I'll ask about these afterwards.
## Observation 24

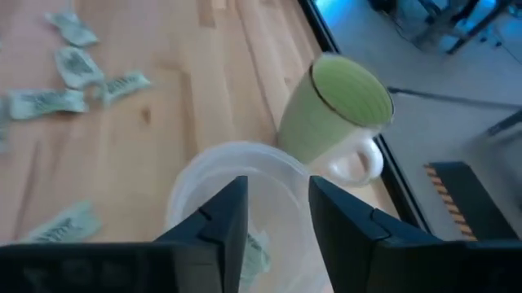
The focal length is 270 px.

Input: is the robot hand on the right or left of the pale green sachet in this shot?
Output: right
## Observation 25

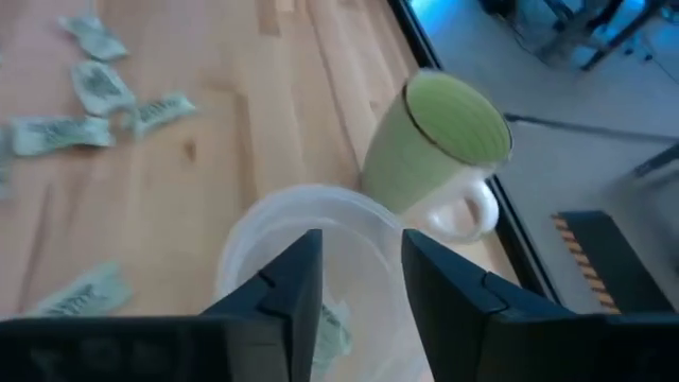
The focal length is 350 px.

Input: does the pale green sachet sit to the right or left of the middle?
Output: left
